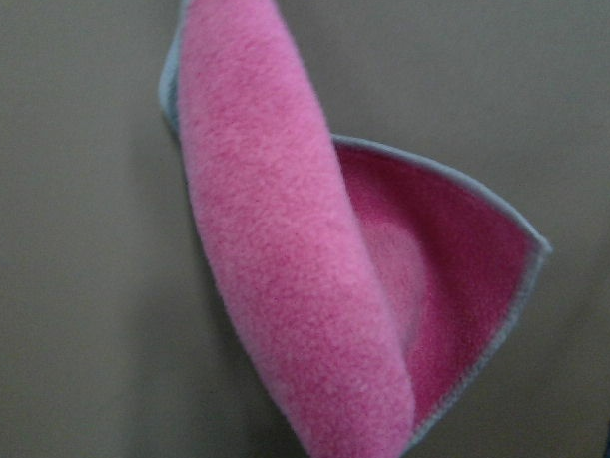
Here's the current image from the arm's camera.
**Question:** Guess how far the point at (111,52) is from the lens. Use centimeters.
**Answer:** Somewhere near 19 cm.

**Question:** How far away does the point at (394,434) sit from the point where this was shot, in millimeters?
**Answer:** The camera is 156 mm from the point at (394,434).

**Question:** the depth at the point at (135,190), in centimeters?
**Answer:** About 20 cm.

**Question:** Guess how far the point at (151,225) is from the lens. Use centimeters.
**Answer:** About 20 cm.

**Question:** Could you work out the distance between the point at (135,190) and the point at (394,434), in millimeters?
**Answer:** Estimated: 143 mm.

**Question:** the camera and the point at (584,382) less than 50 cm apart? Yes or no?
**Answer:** yes

